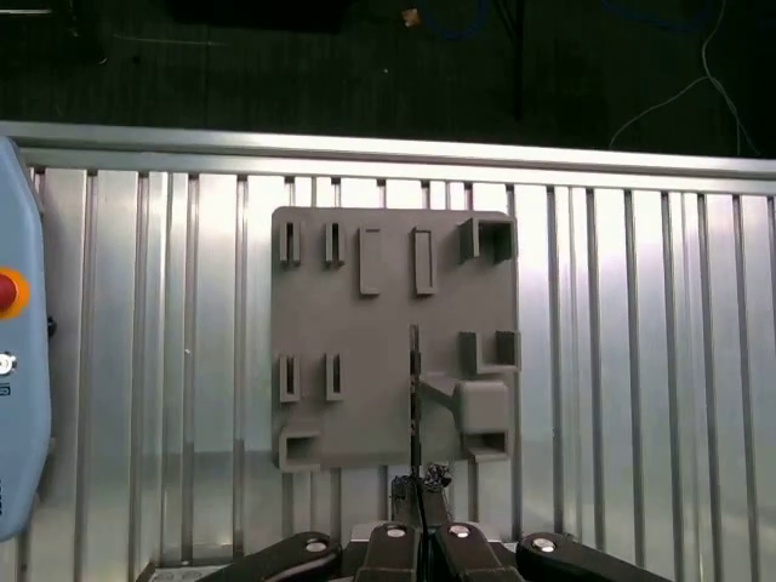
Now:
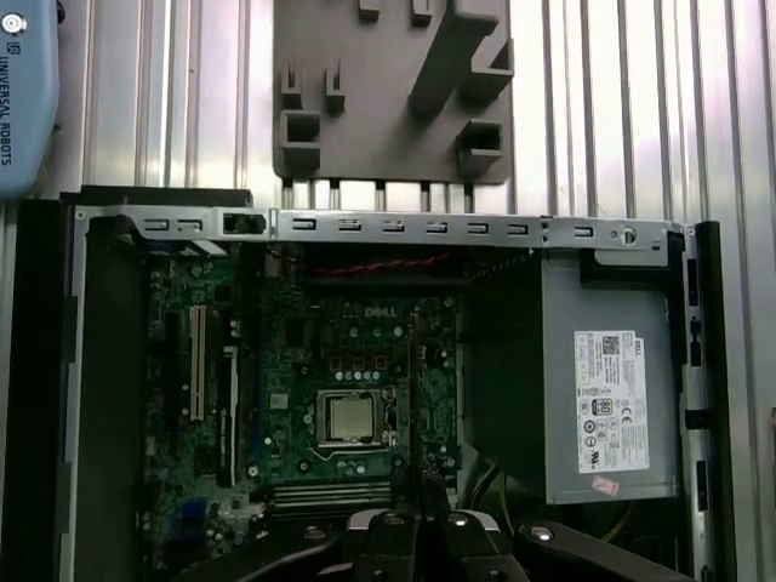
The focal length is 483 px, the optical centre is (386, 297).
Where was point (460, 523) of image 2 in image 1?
on the gripper
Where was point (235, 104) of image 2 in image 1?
[232, 397]
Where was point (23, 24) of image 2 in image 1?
[12, 363]
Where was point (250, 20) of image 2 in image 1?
[246, 302]
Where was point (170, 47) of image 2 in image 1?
[164, 338]
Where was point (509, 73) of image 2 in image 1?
[516, 369]
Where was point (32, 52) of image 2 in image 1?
[22, 395]
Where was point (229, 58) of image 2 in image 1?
[225, 347]
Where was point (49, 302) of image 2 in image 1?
out of view
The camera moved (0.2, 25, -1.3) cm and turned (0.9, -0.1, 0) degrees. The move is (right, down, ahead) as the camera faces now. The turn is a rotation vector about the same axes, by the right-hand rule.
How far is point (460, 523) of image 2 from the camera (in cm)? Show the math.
In image 1: it moves with the camera, so can't triangulate
Depth ≈ 11.5 cm
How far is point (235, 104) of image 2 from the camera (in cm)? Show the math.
In image 1: (232, 397)
Lens distortion: small
Corrected for the turn = (232, 397) rotated by (-0.9, 0.1, 0) degrees = (232, 405)
Parallax in y = 405 - 104 = 301 px
Pixels from centre = 405 - 297 = 108 px
Depth = (focal length · move down - pixels from centre · move ahead) / parallax = (483 · 25 - 108 · (-1.3)) / 301 = (12075 - (-140.4)) / 301 = 12215.4 / 301 = 40.6 cm
